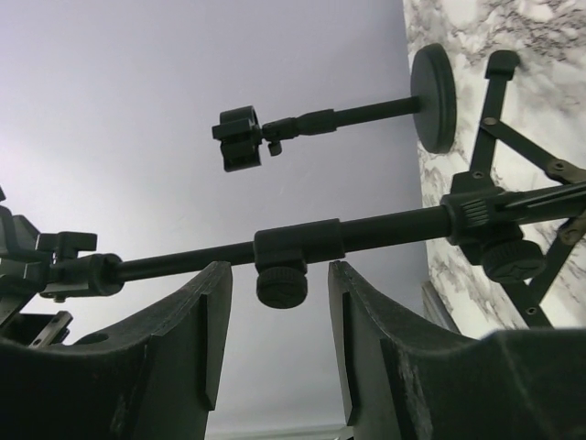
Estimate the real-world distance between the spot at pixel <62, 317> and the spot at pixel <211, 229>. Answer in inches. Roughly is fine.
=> Roughly 13 in.
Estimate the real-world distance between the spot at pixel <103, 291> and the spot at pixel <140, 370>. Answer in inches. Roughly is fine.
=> Roughly 5 in.
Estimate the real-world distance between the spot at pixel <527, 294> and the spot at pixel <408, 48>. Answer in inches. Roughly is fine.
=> Roughly 15 in.
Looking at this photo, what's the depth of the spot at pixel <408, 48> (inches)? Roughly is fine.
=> The camera is 18 in from the spot at pixel <408, 48>.
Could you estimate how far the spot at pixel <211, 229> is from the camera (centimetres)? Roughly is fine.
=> Roughly 62 cm.
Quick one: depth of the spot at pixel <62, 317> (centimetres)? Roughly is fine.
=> 29 cm or so.
